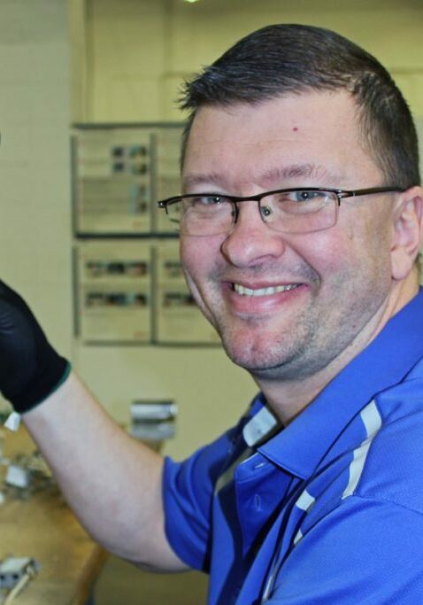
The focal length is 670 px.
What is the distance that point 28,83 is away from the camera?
2.54 meters

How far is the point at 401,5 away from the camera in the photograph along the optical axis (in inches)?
124

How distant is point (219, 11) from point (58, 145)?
1.20 metres

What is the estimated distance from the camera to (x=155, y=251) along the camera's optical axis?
2672 mm

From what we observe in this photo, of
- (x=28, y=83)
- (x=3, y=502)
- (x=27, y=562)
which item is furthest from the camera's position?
(x=28, y=83)

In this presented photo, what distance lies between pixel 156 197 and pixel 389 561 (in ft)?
7.33

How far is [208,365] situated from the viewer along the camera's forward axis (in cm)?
269

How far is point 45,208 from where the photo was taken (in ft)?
8.57

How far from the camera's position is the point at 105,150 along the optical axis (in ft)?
8.65

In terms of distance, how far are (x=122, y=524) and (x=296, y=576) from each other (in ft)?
1.85

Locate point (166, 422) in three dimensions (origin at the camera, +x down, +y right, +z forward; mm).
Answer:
(340, -127, 1902)

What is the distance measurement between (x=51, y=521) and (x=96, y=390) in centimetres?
145

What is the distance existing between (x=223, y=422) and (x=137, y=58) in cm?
181

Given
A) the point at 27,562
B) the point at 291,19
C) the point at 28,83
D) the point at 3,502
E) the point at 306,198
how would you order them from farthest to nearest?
the point at 291,19
the point at 28,83
the point at 3,502
the point at 27,562
the point at 306,198

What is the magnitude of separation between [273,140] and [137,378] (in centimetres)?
204

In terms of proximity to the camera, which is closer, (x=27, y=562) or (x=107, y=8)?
(x=27, y=562)

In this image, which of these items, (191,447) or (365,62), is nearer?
(365,62)

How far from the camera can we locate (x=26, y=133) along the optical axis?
8.42 feet

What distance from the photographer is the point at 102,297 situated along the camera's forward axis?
2.69m

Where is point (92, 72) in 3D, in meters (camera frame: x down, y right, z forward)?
(-1.11, -0.57, 3.23)

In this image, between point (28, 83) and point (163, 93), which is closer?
point (28, 83)

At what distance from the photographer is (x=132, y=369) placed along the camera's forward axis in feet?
8.94

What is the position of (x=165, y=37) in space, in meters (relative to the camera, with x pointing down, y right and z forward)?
(-1.29, -0.23, 3.25)
